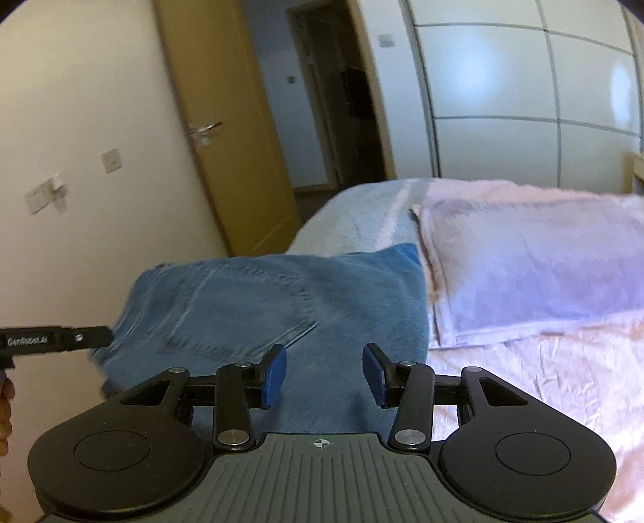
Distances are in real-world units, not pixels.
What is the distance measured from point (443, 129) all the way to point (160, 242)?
1.749 m

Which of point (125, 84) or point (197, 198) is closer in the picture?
point (125, 84)

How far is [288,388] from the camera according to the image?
7.24 inches

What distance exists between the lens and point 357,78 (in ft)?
9.402

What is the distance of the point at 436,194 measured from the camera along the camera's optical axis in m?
0.877

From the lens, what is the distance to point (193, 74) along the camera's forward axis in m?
1.165

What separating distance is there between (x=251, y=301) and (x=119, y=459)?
0.216 m

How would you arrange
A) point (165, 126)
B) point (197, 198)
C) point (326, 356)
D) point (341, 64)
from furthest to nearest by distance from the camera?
point (341, 64)
point (197, 198)
point (165, 126)
point (326, 356)

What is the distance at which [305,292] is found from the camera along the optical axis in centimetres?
26.1

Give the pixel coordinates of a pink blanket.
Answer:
[517, 382]

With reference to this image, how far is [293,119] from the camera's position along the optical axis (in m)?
2.654

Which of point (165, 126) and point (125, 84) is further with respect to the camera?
point (165, 126)

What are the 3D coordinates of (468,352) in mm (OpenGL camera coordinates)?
(235, -115, -425)

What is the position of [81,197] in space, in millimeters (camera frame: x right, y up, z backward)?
(-907, 314, -839)

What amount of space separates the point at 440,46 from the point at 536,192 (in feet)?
4.279

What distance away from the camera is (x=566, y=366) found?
1.124 ft

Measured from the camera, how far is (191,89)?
1176mm

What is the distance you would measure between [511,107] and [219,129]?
1767 mm
